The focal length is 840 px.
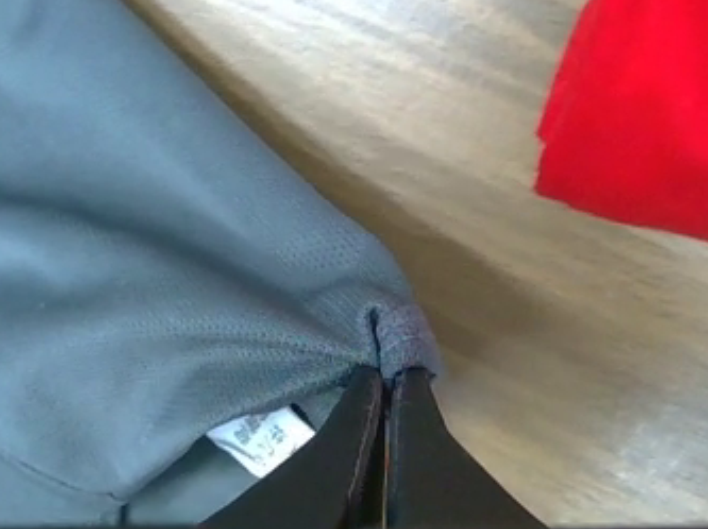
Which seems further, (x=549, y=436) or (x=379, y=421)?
(x=549, y=436)

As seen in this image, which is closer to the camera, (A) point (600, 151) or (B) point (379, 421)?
(B) point (379, 421)

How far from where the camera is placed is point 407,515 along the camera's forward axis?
3.20 inches

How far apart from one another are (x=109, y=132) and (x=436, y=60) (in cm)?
7.6

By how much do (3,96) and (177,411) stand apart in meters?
0.089

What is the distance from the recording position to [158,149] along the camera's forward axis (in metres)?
0.191

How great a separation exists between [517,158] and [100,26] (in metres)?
0.100

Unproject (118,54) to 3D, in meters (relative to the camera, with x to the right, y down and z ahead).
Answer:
(-0.053, -0.048, 0.195)

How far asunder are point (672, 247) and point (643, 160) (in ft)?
0.121

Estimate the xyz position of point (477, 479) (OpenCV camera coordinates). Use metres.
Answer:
(0.014, 0.024, 0.092)

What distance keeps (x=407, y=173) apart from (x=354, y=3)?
0.040 m

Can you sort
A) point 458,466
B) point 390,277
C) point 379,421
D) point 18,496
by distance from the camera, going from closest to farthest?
1. point 458,466
2. point 379,421
3. point 390,277
4. point 18,496

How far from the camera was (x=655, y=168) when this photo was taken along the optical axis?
147 millimetres

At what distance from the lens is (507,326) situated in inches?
7.52

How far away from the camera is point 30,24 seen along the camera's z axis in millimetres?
203

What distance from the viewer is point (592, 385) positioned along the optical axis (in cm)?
18.7

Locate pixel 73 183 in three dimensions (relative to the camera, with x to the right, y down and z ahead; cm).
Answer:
(-6.6, -1.9, 20.2)

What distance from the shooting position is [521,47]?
0.586 ft

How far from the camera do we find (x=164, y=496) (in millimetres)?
211

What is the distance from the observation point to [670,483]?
0.186 metres

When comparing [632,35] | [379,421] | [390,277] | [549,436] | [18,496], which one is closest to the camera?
[379,421]

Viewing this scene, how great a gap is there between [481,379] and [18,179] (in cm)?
12.1

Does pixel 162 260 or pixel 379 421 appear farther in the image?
pixel 162 260
